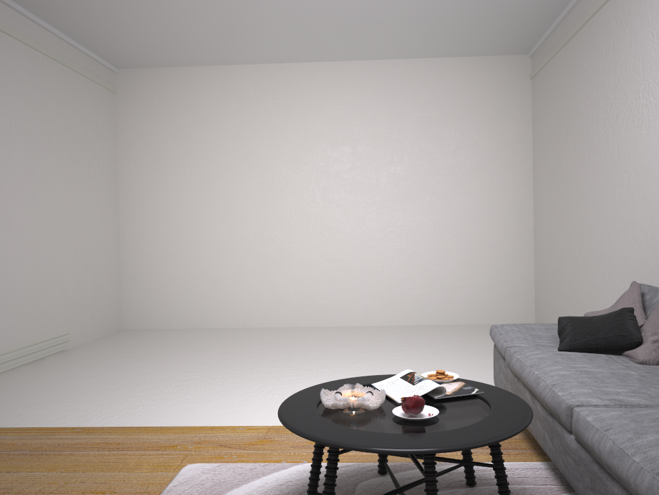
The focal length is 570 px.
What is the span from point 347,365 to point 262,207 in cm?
282

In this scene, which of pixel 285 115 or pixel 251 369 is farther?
pixel 285 115

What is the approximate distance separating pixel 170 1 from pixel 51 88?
1.60 m

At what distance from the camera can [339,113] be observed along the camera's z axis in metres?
6.91

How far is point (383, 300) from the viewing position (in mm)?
6938

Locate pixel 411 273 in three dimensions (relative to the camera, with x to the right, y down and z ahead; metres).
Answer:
(0.72, 0.31, 6.91)

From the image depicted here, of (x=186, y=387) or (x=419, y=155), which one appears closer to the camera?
(x=186, y=387)

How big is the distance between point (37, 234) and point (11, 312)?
0.78 metres

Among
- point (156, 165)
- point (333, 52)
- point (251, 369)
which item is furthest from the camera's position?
point (156, 165)

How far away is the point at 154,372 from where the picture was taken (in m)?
4.74

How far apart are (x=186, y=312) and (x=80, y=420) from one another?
11.7 ft

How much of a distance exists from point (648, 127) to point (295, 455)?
3.15m

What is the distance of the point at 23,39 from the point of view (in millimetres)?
5172

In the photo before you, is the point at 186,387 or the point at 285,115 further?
the point at 285,115

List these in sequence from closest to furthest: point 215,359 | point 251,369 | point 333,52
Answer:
point 251,369
point 215,359
point 333,52

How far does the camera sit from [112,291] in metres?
6.85

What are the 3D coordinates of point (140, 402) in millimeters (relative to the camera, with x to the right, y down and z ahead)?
(-1433, 1044, 3862)

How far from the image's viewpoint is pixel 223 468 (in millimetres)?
2666

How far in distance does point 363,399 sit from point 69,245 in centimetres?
486

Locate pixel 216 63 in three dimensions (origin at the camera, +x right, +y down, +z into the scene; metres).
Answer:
(-1.64, -2.23, 6.88)

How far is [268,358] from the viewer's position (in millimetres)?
5184

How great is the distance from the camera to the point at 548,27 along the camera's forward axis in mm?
5911

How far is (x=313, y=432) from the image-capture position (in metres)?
1.87
